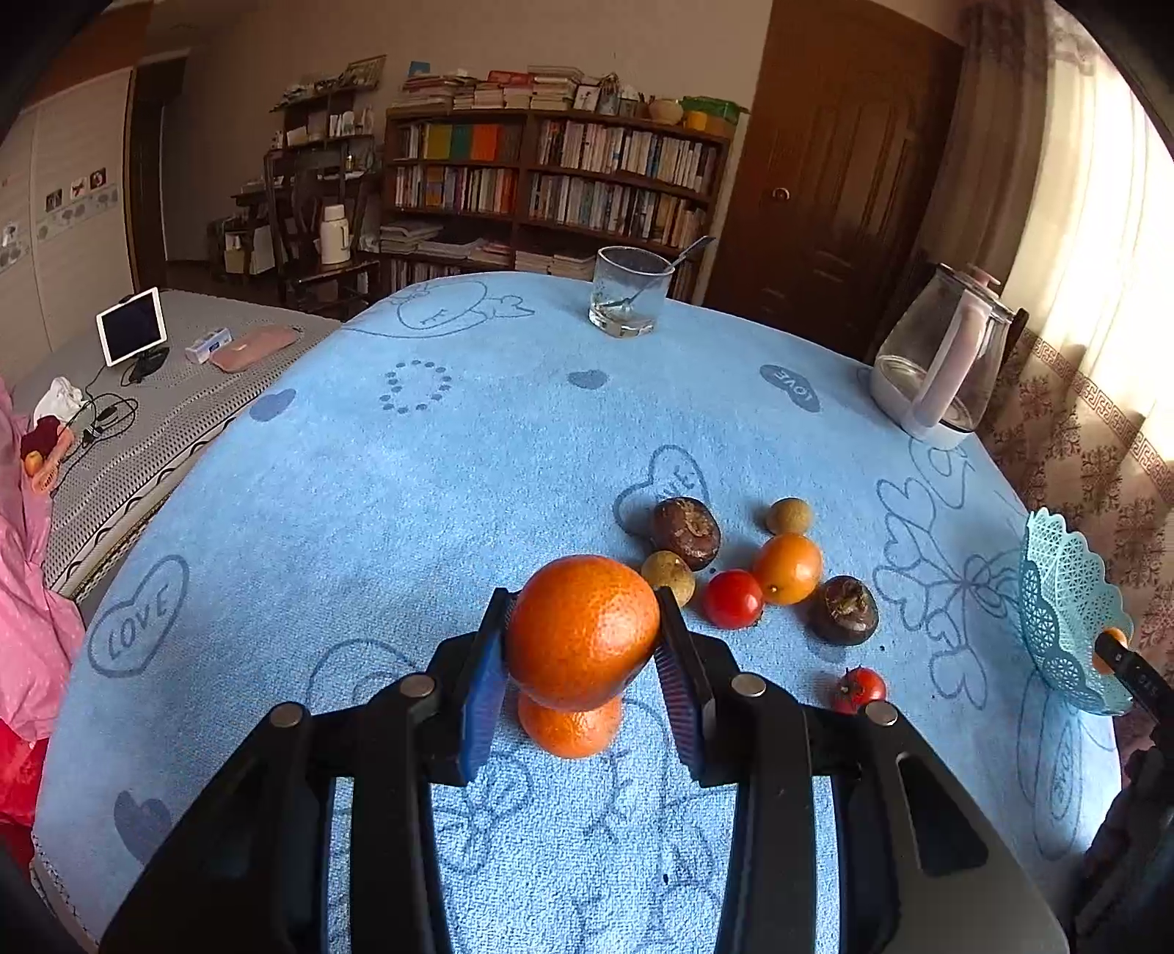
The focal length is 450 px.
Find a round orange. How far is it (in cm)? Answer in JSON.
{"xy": [580, 634], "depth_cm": 9.2}
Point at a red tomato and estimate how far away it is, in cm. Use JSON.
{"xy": [858, 687], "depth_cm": 16.6}
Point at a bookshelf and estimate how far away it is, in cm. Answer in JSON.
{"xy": [548, 180], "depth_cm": 163.5}
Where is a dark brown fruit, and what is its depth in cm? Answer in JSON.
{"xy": [687, 528], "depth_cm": 22.4}
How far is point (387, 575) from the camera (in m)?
0.196
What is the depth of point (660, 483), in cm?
27.5
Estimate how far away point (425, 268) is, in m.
2.028
